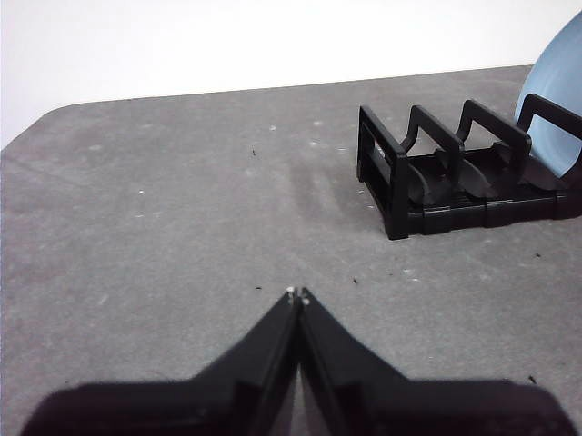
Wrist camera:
### Could you estimate how far the point at column 92, row 20 is from the camera? Round it. Spell it out.
Sixty-seven centimetres

### Compute the depth of the point at column 151, row 22 in camera coordinates. Round it. Spell it out.
Sixty-nine centimetres

### How far away does the point at column 65, row 309 sit from the point where this was shot? Round it. Spell it out.
Thirty centimetres

### Kindly provide the distance between the point at column 65, row 309 and the point at column 151, row 22. Round it. Spell it out.
Fifty-five centimetres

### What's the z-distance of the point at column 85, row 248 from the camera? Round it. Spell it out.
Thirty-six centimetres

### Which one is farther, camera-wise: the point at column 264, row 196 or the point at column 242, row 281?
The point at column 264, row 196

